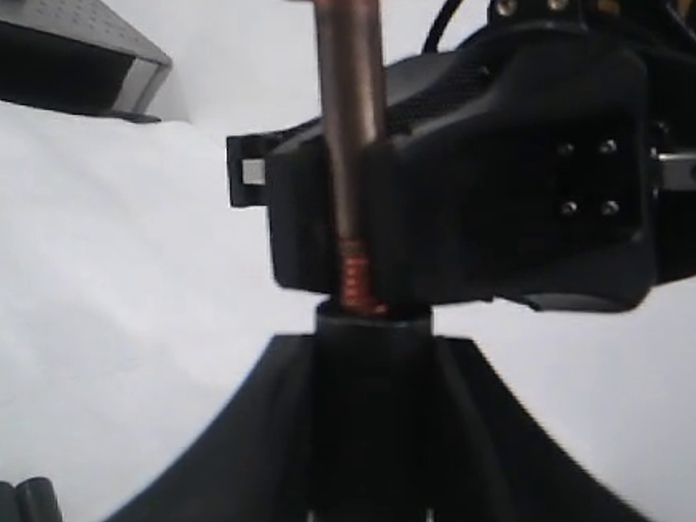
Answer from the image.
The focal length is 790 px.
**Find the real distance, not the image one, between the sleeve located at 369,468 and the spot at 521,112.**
about 2.5 in

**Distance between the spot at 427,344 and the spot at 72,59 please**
about 30.4 in

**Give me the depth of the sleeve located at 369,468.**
about 4.3 in

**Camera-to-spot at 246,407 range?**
about 3.7 in

